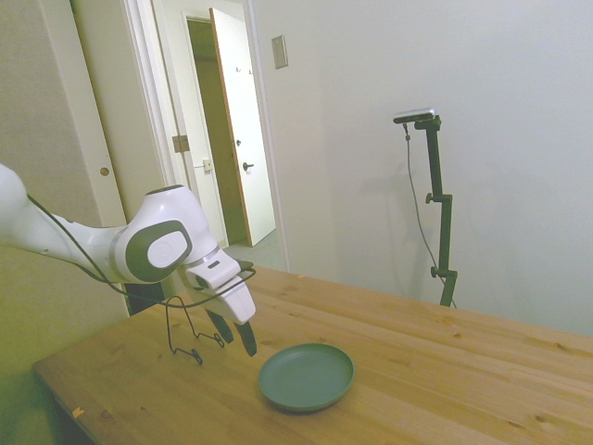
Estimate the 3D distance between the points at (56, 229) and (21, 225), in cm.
10.1
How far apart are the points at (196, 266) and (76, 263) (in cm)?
18.7
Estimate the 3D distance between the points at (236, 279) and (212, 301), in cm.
9.0
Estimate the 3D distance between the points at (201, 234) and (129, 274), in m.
0.134
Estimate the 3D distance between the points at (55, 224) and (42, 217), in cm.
2.3
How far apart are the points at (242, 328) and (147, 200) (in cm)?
28.2
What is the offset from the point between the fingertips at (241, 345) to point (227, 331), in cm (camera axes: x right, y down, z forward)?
-3.3, -2.1, 2.3
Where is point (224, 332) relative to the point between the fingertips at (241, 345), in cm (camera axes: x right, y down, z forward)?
-3.8, -2.1, 1.9
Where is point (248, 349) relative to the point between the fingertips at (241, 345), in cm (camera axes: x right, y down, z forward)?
2.1, -0.9, -4.8
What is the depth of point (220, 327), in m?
0.753
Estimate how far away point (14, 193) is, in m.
0.415
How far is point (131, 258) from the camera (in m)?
0.531
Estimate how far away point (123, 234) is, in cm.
55.8
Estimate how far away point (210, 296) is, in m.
0.674
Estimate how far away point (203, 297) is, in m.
0.707
